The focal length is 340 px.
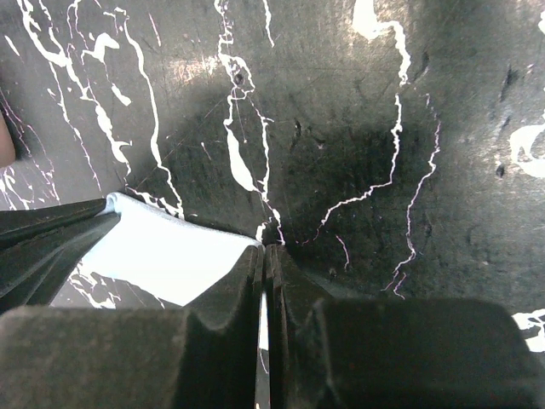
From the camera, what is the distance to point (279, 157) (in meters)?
0.131

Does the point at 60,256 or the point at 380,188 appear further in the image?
the point at 60,256

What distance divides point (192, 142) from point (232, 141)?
0.021 m

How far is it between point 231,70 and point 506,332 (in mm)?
115

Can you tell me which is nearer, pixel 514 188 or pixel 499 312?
pixel 499 312

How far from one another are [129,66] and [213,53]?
43 mm

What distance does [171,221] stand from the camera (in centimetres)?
17.1

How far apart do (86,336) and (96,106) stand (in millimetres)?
150

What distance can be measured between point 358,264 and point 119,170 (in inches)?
5.01

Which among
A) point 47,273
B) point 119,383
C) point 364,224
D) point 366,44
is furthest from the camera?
point 47,273

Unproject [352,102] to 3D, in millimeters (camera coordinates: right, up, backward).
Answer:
(26, 35, -111)

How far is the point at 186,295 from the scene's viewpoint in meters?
0.200

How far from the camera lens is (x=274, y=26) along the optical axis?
0.110m

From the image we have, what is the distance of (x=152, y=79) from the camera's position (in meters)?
0.139

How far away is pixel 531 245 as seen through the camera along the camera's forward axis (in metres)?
0.107

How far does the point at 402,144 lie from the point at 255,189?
0.061 metres

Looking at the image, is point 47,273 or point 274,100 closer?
point 274,100

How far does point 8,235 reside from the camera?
134mm

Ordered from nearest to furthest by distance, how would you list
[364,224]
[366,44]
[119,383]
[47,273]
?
[119,383] → [366,44] → [364,224] → [47,273]

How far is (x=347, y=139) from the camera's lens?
117 mm

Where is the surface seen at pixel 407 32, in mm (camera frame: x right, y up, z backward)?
(39, 51, -96)

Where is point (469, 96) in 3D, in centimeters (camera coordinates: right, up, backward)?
(5.7, 3.2, -9.7)

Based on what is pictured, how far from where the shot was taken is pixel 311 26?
0.348 feet
